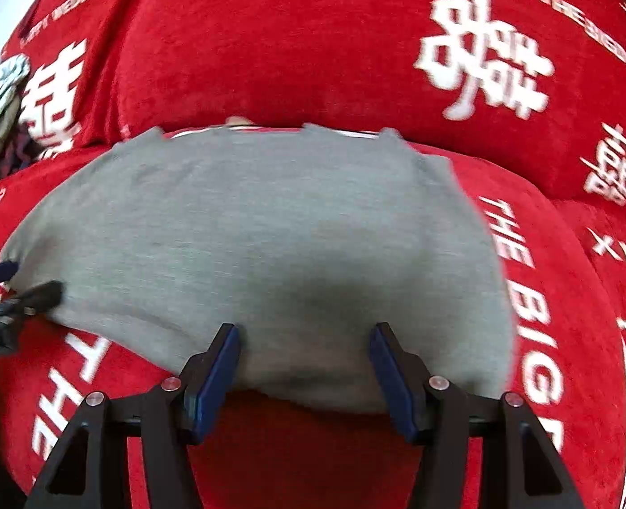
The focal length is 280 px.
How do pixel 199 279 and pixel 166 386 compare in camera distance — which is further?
pixel 199 279

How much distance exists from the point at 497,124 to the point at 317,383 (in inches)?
14.26

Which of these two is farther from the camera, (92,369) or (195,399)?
(92,369)

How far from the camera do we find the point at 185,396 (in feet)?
0.22

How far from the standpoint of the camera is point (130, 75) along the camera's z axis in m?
0.31

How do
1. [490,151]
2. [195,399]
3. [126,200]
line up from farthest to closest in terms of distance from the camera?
1. [490,151]
2. [126,200]
3. [195,399]

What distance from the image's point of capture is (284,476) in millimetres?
84

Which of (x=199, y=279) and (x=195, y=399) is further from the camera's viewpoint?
(x=199, y=279)

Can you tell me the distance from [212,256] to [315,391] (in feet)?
0.29

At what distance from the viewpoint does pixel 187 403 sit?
65 millimetres

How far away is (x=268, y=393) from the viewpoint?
10.8 centimetres

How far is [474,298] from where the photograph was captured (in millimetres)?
117

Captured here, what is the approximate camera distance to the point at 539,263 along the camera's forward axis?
0.564 feet

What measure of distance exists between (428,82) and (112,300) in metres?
0.37

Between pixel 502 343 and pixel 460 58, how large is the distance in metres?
0.31

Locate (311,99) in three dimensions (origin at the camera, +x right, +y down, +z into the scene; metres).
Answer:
(0.000, -0.198, 0.313)

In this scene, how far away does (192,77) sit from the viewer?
11.92 inches

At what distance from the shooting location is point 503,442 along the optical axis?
0.159ft

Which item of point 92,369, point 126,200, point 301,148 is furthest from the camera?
point 301,148

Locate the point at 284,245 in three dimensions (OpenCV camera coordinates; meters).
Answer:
(-0.015, -0.005, 0.147)

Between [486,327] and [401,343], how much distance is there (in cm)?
4.3

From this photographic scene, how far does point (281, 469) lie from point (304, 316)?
70mm

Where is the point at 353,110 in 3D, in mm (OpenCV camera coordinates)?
(53, -183, 316)
